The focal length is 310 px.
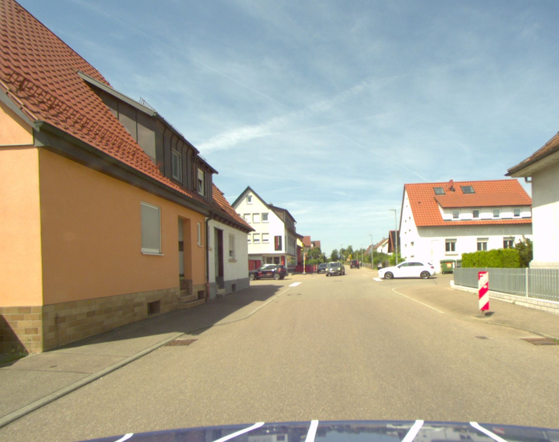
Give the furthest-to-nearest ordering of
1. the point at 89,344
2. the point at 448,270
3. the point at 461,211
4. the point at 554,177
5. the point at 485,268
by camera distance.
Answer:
the point at 461,211 → the point at 448,270 → the point at 485,268 → the point at 554,177 → the point at 89,344

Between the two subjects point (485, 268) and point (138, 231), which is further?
point (485, 268)

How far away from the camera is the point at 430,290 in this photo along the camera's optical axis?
14.2 m

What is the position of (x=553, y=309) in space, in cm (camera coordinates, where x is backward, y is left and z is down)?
(-692, -704, 221)

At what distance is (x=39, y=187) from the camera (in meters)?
6.11

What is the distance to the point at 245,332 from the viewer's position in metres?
7.51

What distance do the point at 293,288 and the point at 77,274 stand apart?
1476 centimetres

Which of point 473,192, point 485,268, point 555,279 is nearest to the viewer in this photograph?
point 555,279

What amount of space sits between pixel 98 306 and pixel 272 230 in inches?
1414

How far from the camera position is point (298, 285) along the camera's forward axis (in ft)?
73.3

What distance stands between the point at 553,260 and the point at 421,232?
20.0 metres

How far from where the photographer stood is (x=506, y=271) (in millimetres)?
10004

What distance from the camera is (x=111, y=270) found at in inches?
300

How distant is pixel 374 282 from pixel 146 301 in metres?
17.1

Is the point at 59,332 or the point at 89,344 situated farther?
the point at 89,344

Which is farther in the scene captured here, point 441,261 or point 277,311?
point 441,261

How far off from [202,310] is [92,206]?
17.1 ft

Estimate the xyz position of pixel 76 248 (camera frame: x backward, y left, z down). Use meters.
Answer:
(-6.74, 4.01, 0.61)

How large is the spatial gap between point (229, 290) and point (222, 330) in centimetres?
797

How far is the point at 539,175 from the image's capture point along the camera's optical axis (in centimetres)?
929

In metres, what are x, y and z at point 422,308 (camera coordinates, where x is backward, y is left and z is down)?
(-9.88, -4.97, 2.98)

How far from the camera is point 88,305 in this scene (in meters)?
6.81

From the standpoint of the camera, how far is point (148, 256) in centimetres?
926
